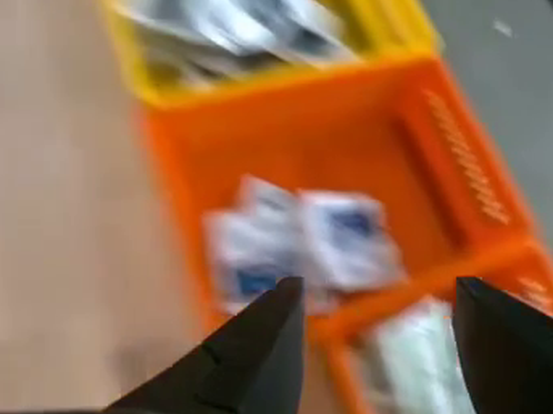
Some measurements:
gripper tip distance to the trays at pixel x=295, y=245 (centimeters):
14.3
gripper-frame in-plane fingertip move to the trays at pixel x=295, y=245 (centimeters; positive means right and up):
-2.9, -4.9
